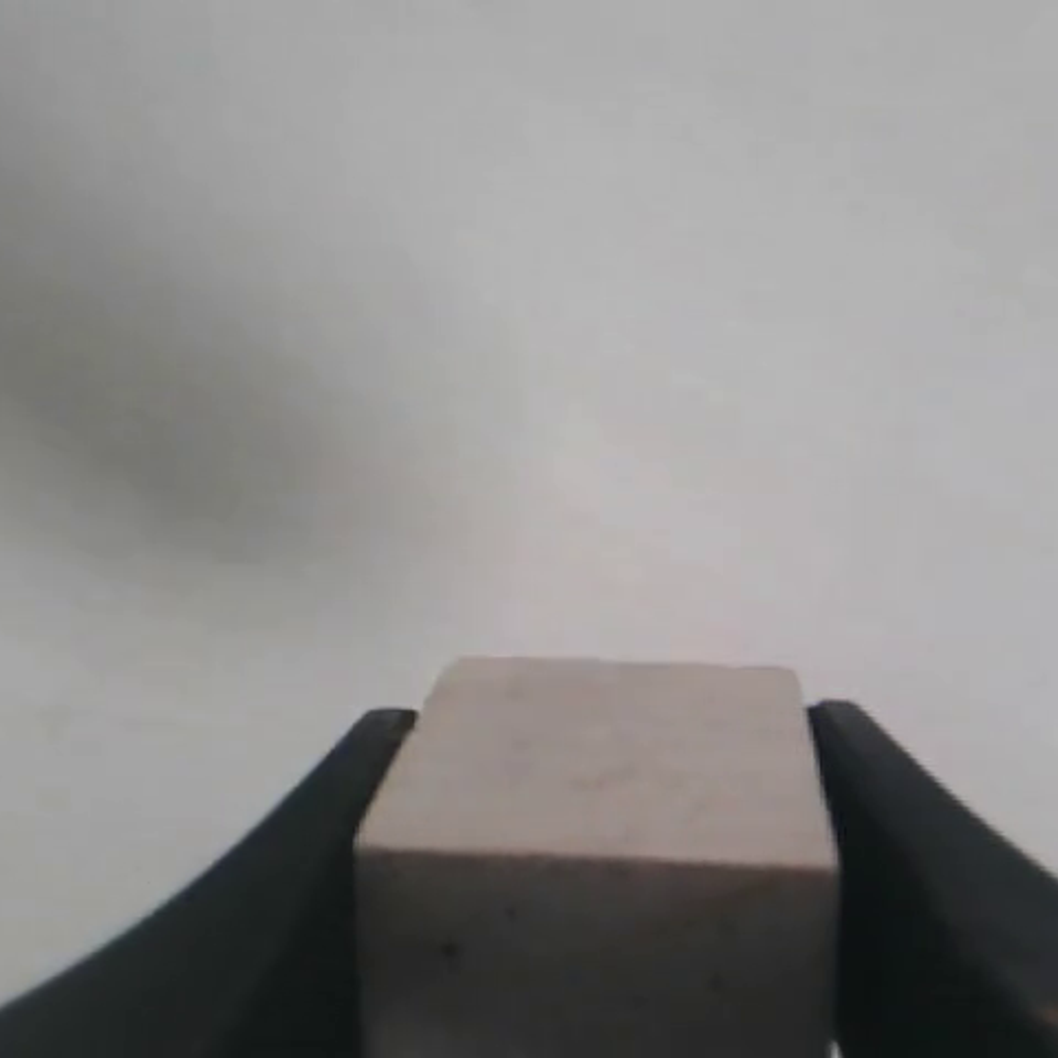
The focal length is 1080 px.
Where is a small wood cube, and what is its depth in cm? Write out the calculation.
Location: (596, 847)
Endpoints: (358, 858), (834, 858)
Size in pixels = 834 - 358 = 476 px
True size: about 3.9 cm
Depth = focal length * true size / size in pixels = 1080 * 3.9 / 476 = 8.8 cm
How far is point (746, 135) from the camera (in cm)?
15.0
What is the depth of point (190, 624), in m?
0.181
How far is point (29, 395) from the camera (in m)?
0.173
